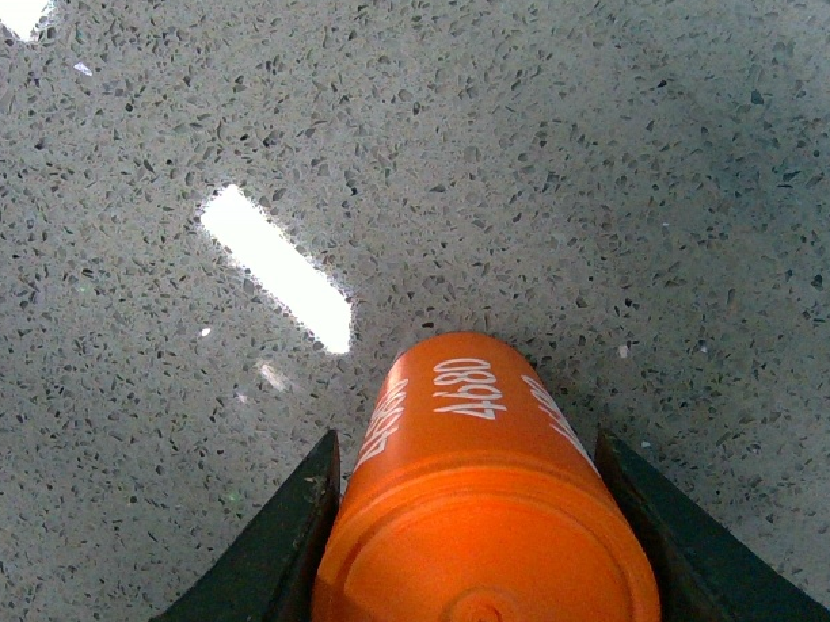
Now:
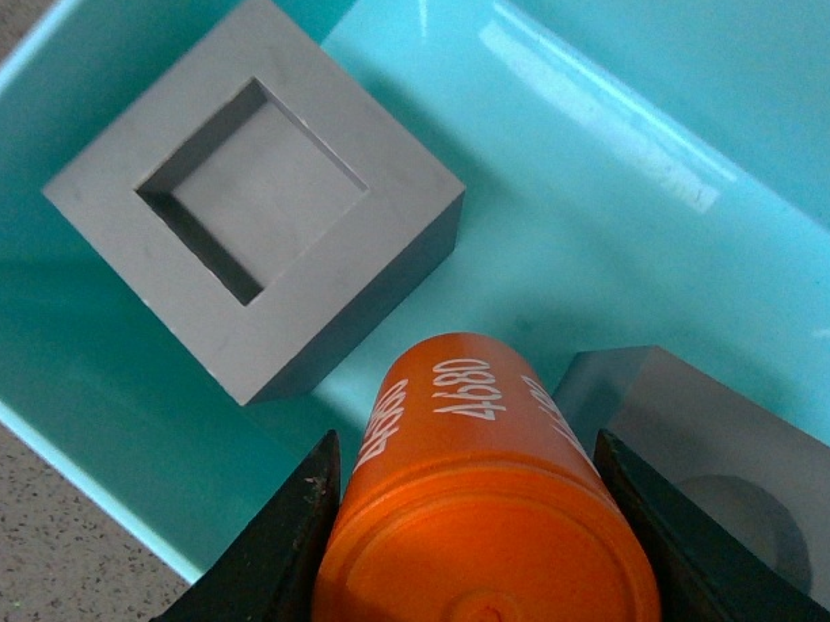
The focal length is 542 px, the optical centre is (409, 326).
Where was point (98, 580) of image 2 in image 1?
[354, 27]
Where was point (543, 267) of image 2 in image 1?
out of view
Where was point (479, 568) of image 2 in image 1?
moved
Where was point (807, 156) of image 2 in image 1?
out of view
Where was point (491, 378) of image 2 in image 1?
moved
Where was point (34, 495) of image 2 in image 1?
out of view
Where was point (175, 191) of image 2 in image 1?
out of view
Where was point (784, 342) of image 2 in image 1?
out of view
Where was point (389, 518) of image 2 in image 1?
moved
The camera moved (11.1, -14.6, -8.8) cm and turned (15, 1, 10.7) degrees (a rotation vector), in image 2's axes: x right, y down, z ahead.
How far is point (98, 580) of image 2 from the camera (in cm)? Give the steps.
In image 1: (354, 27)
Lens distortion: small
Without the rotation = (354, 27) rotated by (-15, -1, -10.7) degrees = (313, 205)
Parallax in y = 205 - 580 = -375 px
Pixels from centre = 205 - 326 = -121 px
Depth = (focal length · move down - pixels from centre · move ahead) / parallax = (542 · (-14.6) - (-121) · (-8.8)) / (-375) = (-7913.2 - 1064.8) / (-375) = -8978 / (-375) = 23.9 cm
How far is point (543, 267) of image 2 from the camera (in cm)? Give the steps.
In image 1: out of view, so can't triangulate
Depth by eye ≈ 23.4 cm
